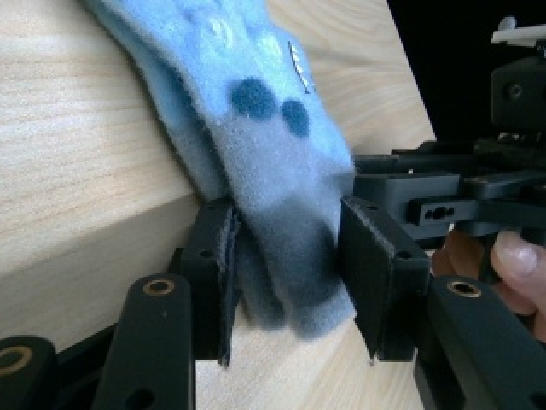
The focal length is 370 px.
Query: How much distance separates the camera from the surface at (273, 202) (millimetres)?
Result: 104 millimetres.
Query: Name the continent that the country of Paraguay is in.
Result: Paraguay is in South America.
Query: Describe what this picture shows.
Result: A fuzzy blue and grey fabric item lies on a light wood-grain surface between the two black jaws of a gripper, with part of a hand at the right.
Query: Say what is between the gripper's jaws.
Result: the fuzzy blue and grey fabric item
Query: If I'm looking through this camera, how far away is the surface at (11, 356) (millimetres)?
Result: Around 49 millimetres.
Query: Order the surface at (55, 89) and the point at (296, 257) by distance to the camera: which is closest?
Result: The surface at (55, 89) is closer to the camera.
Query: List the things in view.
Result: A fuzzy blue and grey fabric item, a black gripper, part of a person's hand and a light wood-grain surface are in view.
